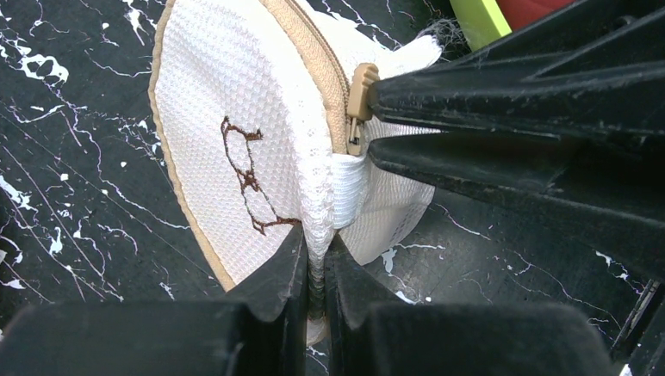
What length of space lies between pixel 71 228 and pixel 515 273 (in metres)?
0.362

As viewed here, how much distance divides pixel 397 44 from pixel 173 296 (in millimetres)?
283

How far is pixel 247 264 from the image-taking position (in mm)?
183

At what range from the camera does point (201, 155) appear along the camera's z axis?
0.180 m

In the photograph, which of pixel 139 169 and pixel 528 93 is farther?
pixel 139 169

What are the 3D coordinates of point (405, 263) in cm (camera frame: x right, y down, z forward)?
(5.9, 6.2, 30.4)

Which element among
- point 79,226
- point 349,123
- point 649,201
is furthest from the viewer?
point 79,226

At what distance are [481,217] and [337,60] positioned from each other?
0.244 m

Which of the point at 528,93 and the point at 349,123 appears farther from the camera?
the point at 349,123

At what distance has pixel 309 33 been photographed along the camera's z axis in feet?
0.375

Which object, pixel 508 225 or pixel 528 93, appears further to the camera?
pixel 508 225

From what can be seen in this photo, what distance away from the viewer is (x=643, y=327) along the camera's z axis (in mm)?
309

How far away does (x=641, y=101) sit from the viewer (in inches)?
2.75

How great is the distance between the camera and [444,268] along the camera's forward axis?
0.305m

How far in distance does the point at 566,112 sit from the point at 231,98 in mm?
111

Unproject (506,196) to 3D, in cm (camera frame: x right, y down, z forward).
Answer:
(4.2, 0.2, 9.1)

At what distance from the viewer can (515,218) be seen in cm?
31.5

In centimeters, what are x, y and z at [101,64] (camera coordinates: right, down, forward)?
(-19.8, -10.6, 31.1)

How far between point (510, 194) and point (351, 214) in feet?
0.151

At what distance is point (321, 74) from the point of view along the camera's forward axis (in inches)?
4.31

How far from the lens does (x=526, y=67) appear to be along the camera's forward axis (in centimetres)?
9.4

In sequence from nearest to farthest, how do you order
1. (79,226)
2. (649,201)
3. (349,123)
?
(649,201) < (349,123) < (79,226)

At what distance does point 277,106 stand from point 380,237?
0.099m
